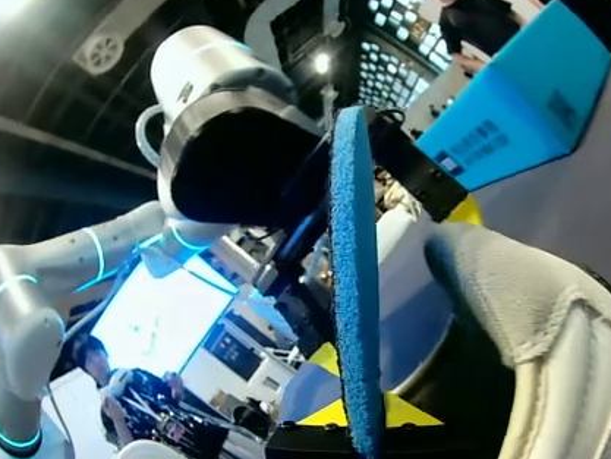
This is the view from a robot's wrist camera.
Q1. Does the point at (280, 54) appear closer to the camera than the point at (393, 160) in this picture? Yes or no?
A1. no

Q2. Does the point at (377, 123) appear closer to the camera than the point at (384, 56) in this picture? Yes or no?
A2. yes

Q3. Does the point at (402, 379) appear closer to the camera than the point at (301, 57) in this picture? Yes or no?
A3. yes

Q4. Say the depth of the point at (526, 186). I need it in centimeters.
A4. The point at (526, 186) appears at a camera distance of 31.7 cm.

Q5. How far apart are the point at (301, 57) and the point at (393, 160) in real space, point to point? I need it in centimeters.
A5. The point at (301, 57) and the point at (393, 160) are 709.7 cm apart.

